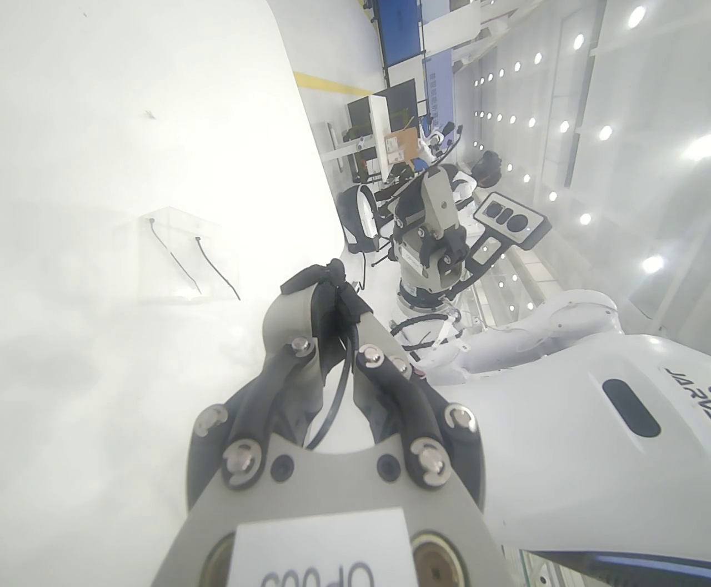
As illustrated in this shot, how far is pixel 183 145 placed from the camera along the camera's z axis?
0.315m

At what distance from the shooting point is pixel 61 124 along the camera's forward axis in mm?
210

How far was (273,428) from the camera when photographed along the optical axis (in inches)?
2.83

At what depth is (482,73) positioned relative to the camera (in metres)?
5.584

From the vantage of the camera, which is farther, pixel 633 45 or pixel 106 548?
pixel 633 45

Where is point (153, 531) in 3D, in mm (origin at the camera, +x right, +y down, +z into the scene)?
(-180, 228, 236)

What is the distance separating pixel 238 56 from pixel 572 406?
0.731 metres

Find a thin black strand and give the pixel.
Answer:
(345, 371)

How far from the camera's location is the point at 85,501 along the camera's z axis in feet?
0.648

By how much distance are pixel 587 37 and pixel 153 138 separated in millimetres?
6559

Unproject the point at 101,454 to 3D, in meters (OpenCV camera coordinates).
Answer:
(-0.204, 0.139, 0.211)

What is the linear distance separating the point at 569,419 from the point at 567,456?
43mm

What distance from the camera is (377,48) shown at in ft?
15.491

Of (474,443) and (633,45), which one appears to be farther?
(633,45)

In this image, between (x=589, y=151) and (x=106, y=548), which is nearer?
(x=106, y=548)

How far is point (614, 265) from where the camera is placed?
393.9 cm

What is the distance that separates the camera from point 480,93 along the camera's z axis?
5.685 metres

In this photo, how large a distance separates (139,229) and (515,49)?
8.083 m
